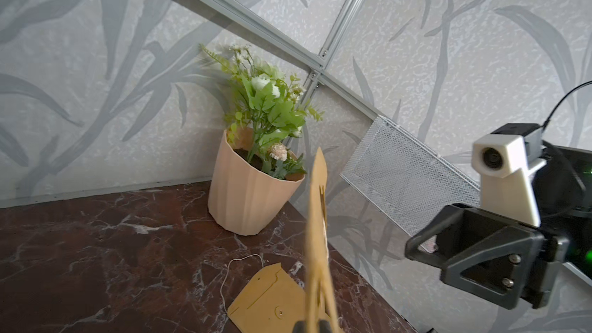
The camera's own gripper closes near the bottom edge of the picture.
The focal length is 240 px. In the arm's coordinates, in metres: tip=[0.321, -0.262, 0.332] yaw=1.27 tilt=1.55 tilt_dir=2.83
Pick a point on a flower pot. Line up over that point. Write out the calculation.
Flower pot: pixel (248, 196)
Where the gripper would land: (312, 332)
Error right in the image ≈ -0.045 m
Error up in the image ≈ 0.382 m
Image right, in the arm's axes = (cos(yaw), sin(yaw)) = (cos(1.27), sin(1.27)) = (0.296, 0.955)
Image up, in the arm's axes = (-sin(yaw), cos(yaw)) = (-0.955, 0.296)
Move = error right × image right + error up × image up = -0.045 × (0.296, 0.955) + 0.382 × (-0.955, 0.296) = (-0.378, 0.070) m
New position = tip + move = (0.321, -0.262) + (-0.378, 0.070) = (-0.057, -0.192) m
Distance to move = √((-0.378)² + 0.070²) = 0.384 m
Already lined up (within 0.02 m)? 0.384 ≥ 0.02, so no
